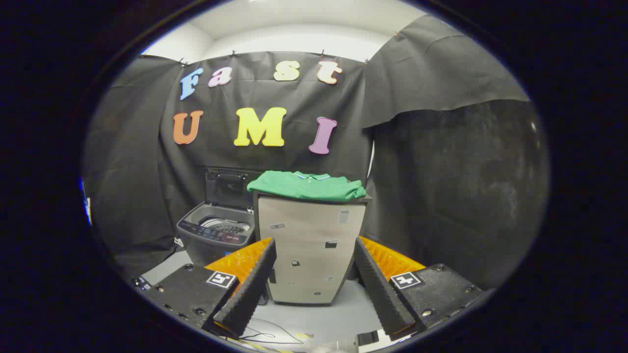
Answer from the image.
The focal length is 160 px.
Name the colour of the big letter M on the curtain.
The letter M is yellow.
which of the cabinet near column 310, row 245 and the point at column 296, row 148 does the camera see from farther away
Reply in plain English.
Seen from the camera, of the cabinet near column 310, row 245 and the point at column 296, row 148 the further one is the point at column 296, row 148.
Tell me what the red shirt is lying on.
The shirt is actually green, and it's lying on top of the pale, box-shaped piece of furniture.
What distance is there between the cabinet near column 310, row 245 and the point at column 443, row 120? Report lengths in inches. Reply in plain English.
The segment joining the cabinet near column 310, row 245 and the point at column 443, row 120 has a length of 31 inches.
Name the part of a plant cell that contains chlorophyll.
The chloroplast.
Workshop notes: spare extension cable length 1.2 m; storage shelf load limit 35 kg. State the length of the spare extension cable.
The spare extension cable is 1.2 m long.
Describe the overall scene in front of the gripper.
A gripper with two fingers points towards a pale, box-shaped piece of furniture with a folded garment on top, next to a dark top-loading machine with its lid open. Black cloth hangs behind and around them, with colourful letters fixed to it.
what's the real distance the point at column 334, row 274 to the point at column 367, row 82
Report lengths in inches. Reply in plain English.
The estimated distance from the point at column 367, row 82 to the point at column 334, row 274 is 55 inches.
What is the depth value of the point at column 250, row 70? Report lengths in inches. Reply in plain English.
The camera sees the point at column 250, row 70 at a depth of 33 inches.
